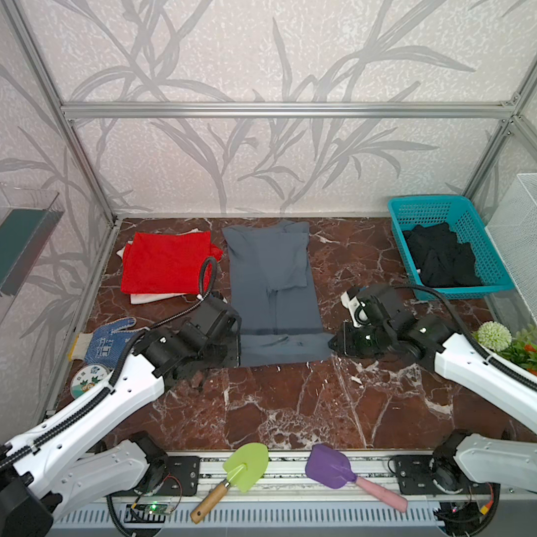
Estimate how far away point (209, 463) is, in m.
0.78
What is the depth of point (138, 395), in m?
0.48
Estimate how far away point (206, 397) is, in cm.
86.1
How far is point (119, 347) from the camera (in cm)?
93.6
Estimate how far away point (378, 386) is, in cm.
87.5
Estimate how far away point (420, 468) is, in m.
0.76
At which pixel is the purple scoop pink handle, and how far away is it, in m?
(330, 466), 0.746 m
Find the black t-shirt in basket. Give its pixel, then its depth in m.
(437, 254), 1.067 m
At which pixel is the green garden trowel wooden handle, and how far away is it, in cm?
(247, 464), 76.2 cm
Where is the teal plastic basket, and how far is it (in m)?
(467, 223), 1.115 m
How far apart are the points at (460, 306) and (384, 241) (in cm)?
29.5
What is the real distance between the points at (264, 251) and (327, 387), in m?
0.43
